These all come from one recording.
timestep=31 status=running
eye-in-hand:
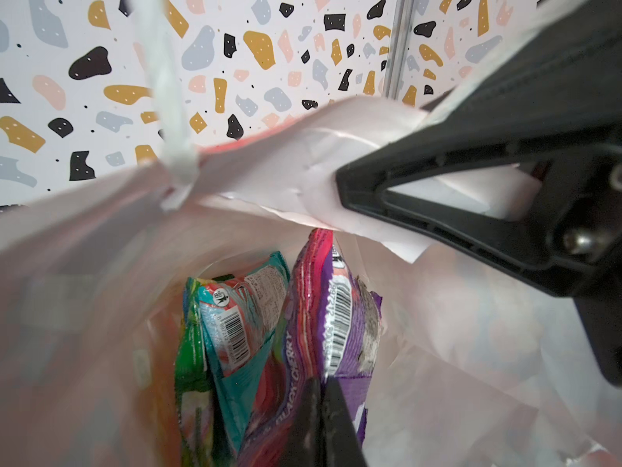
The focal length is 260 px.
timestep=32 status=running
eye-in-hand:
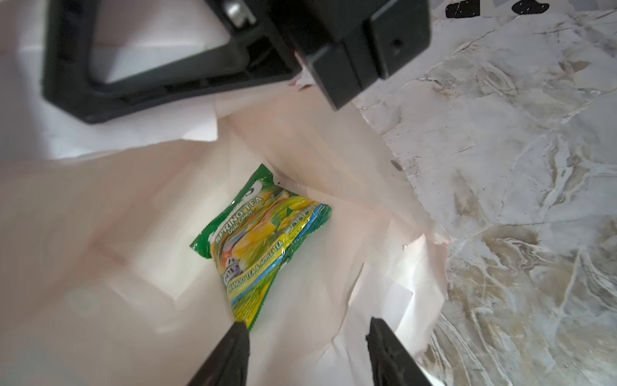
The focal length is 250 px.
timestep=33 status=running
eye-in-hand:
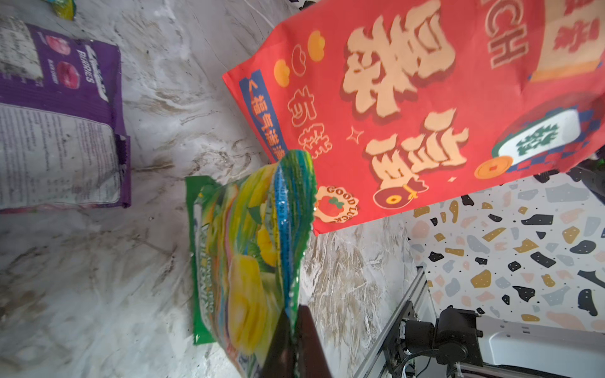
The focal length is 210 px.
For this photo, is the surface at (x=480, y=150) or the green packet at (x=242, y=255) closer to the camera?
Pretty sure it's the green packet at (x=242, y=255).
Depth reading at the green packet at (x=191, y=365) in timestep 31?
It's about 17.2 cm away.
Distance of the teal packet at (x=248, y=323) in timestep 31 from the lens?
It's about 18.8 cm away.
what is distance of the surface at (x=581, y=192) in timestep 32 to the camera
Depth: 24.1 cm.
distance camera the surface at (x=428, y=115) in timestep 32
About 34.2 cm from the camera.
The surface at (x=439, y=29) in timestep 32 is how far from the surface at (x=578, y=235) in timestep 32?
Approximately 36.2 cm.
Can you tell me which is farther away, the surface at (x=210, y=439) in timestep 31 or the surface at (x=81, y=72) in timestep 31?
The surface at (x=81, y=72) in timestep 31 sits farther back.
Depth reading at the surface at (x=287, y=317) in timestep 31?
Approximately 9.9 cm.
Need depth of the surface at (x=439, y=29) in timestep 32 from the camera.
42.6 cm, roughly.
